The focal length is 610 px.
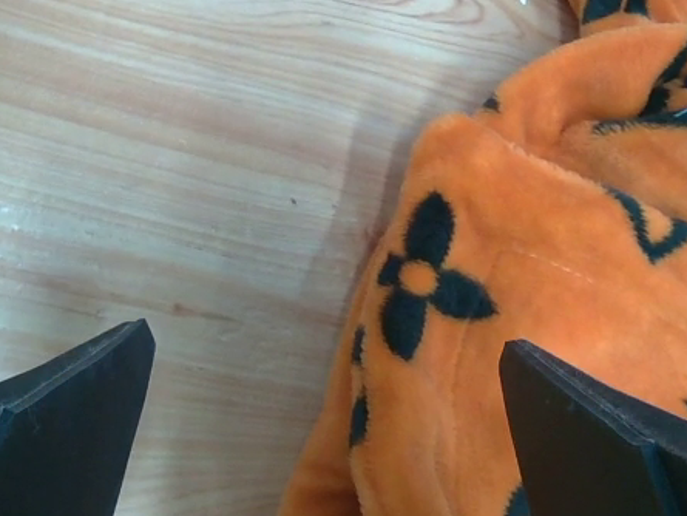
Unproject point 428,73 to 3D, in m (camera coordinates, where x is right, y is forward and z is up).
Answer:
(0.031, 0.220, 0.067)

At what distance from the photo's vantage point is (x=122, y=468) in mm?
131

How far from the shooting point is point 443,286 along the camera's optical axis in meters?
0.173

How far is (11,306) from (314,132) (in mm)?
108

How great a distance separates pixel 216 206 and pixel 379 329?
0.066 meters

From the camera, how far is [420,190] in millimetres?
175

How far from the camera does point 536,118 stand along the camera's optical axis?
0.648 feet

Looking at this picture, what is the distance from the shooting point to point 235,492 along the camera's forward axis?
0.618 ft

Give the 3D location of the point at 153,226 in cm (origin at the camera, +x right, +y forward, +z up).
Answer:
(-5.9, 18.5, 1.0)

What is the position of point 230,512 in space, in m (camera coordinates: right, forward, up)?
(-0.036, 0.187, -0.080)

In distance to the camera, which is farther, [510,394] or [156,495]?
[156,495]

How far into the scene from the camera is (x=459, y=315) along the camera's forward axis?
175 mm

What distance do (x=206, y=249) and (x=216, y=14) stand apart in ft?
0.251

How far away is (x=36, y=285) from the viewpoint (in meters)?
0.173

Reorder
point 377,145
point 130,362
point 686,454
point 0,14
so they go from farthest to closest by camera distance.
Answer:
point 377,145, point 0,14, point 130,362, point 686,454

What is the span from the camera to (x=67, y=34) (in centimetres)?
18.1

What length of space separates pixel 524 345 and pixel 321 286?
0.263 ft

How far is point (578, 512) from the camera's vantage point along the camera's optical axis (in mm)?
103

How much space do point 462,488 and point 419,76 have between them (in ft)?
0.458

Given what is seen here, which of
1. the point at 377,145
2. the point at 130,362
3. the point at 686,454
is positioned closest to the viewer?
the point at 686,454

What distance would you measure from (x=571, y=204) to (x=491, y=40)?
0.084m

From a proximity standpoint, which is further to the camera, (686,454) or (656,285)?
(656,285)
